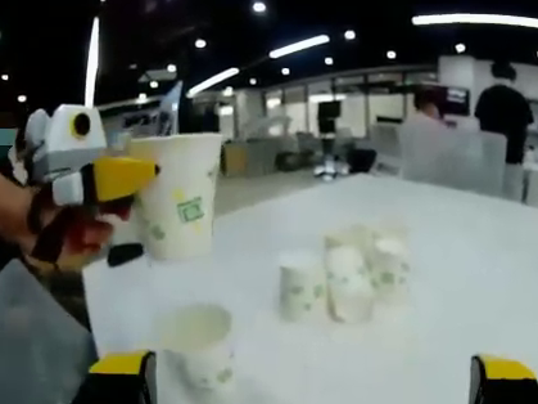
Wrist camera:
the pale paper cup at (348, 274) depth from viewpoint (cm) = 34
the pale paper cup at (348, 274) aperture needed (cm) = 5
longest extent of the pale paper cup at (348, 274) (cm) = 10
